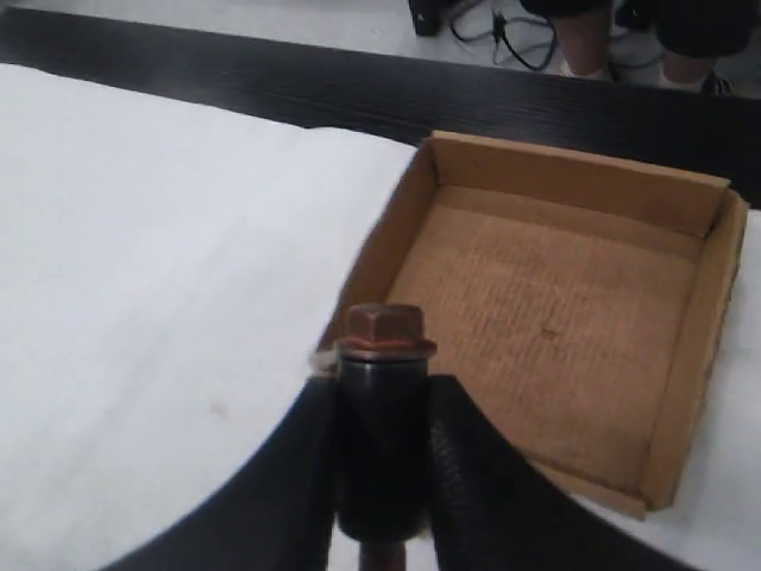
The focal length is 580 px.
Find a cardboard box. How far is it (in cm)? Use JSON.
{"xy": [568, 274], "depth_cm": 29.1}
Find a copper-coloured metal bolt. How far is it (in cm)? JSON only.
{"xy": [384, 332], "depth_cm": 10.9}
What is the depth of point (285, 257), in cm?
34.0
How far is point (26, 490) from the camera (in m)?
0.31
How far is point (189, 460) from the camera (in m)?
0.30
